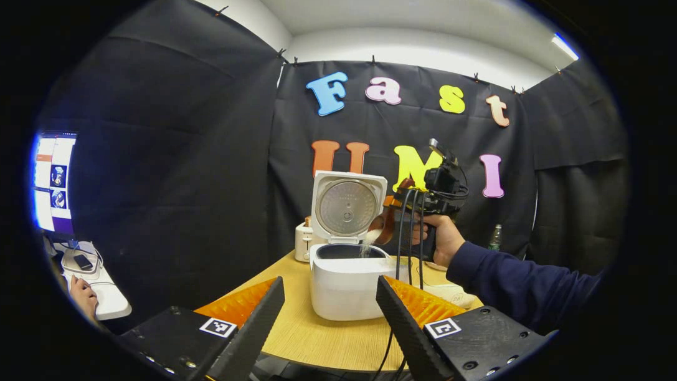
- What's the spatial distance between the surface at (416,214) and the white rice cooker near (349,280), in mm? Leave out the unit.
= 193
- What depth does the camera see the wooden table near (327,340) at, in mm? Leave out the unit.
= 298
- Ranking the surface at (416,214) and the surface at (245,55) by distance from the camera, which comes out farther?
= surface at (245,55)
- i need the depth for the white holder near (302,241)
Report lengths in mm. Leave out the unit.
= 729
